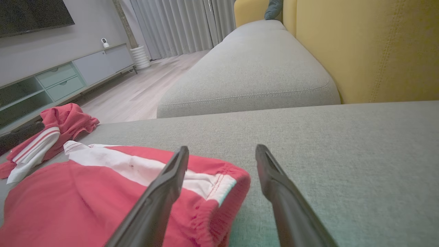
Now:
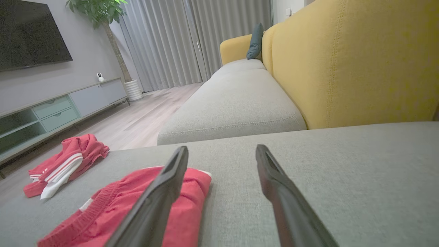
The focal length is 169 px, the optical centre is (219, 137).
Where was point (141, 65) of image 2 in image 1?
[147, 29]
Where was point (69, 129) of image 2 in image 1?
[77, 98]
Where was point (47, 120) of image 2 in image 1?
[52, 89]
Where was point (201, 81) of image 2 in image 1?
[212, 47]
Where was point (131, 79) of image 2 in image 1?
[137, 45]
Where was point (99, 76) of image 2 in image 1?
[104, 42]
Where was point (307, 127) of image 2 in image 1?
[341, 101]
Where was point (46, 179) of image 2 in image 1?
[14, 160]
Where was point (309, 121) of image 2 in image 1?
[345, 94]
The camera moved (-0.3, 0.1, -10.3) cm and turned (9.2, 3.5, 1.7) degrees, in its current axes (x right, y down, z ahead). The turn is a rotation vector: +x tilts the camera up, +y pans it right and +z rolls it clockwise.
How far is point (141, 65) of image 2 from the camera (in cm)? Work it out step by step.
Same point in image 1: (147, 29)
Lens distortion: small
With the camera's turn undone = (147, 29) rotated by (-9.2, -3.5, -1.7) degrees = (138, 64)
Parallax in x = 138 - 141 = -3 px, too small to triangulate
Estimated depth ~ 380.0 cm
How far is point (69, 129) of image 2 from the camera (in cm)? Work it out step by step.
Same point in image 1: (77, 98)
Lens distortion: small
With the camera's turn undone = (77, 98) rotated by (-9.2, -3.5, -1.7) degrees = (61, 129)
Parallax in x = 61 - 69 = -8 px, too small to triangulate
Estimated depth ~ 232.6 cm
